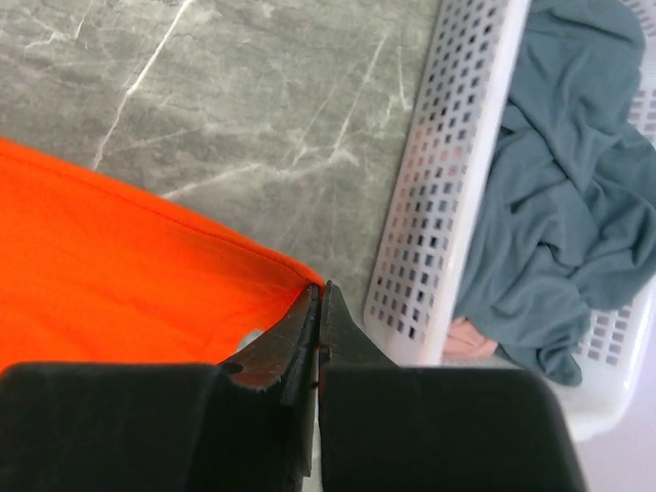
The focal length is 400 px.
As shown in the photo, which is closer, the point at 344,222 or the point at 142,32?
the point at 142,32

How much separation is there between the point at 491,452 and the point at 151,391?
0.088 ft

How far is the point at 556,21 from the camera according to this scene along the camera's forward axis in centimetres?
29.5

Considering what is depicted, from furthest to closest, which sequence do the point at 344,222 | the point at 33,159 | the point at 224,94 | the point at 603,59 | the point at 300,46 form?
the point at 603,59
the point at 344,222
the point at 300,46
the point at 224,94
the point at 33,159

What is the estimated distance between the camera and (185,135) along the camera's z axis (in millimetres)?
220

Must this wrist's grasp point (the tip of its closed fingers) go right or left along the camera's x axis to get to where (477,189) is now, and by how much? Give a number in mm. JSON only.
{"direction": "right", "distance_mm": 74}

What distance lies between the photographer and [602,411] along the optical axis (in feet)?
1.06

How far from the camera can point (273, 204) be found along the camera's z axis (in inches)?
9.99

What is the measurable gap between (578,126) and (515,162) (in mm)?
67

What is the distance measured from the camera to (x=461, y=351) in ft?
0.98

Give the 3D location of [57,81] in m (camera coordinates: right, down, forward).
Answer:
(-0.131, -0.076, 0.187)

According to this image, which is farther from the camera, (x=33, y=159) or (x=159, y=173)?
(x=159, y=173)

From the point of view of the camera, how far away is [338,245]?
284 millimetres

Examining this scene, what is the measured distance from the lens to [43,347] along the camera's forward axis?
189mm

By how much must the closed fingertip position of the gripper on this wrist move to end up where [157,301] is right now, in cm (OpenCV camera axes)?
(-8.6, 1.1, 5.6)

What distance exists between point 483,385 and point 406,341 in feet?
0.67

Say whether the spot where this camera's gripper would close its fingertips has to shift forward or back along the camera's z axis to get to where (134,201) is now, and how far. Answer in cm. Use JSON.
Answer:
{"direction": "forward", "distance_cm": 4.3}

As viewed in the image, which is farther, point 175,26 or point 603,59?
point 603,59

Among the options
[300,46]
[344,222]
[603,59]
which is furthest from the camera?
[603,59]

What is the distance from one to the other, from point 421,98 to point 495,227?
10.6cm

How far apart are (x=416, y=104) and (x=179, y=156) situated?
7.03 inches

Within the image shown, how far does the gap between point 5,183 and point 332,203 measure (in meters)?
0.18

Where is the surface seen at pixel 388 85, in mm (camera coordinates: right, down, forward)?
(38, -115, 290)

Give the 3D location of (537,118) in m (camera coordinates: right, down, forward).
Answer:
(0.148, -0.093, 0.294)

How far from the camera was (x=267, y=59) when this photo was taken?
23.9 centimetres

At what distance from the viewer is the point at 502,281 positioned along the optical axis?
28.5 centimetres

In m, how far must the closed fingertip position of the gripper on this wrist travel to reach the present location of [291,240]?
0.12
